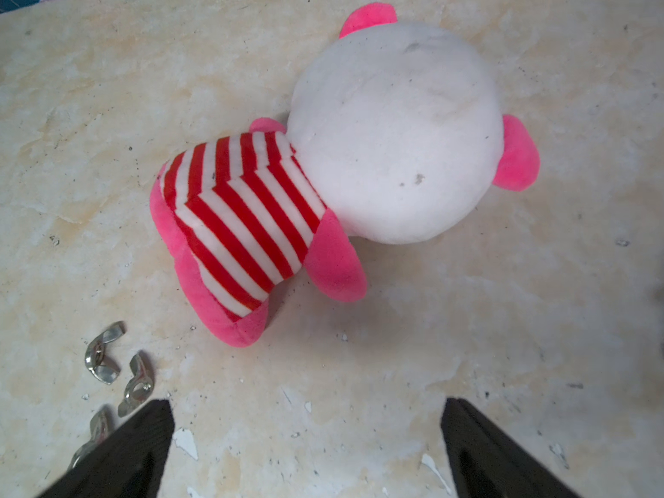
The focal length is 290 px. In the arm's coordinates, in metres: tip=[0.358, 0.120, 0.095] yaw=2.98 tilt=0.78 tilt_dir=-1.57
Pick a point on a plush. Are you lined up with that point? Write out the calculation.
Plush: pixel (386, 133)
Going straight down, the gripper lands at: (318, 387)
Gap right in the picture ≈ 0.037 m
Gap up in the picture ≈ 0.102 m
Picture right, in the arm's axes = (cos(yaw), sin(yaw)) = (cos(2.98), sin(2.98)) = (-0.987, 0.161)
Picture up, in the arm's axes = (-sin(yaw), cos(yaw)) = (-0.161, -0.987)
Move = gap right · picture right + gap up · picture up = 0.037 · (-0.987, 0.161) + 0.102 · (-0.161, -0.987) = (-0.053, -0.095) m
New position = tip + move = (0.358, 0.120) + (-0.053, -0.095) = (0.305, 0.025) m
Length of the move = √((-0.053)² + (-0.095)²) = 0.109 m
Lined up (within 0.02 m)? 0.109 ≥ 0.02, so no
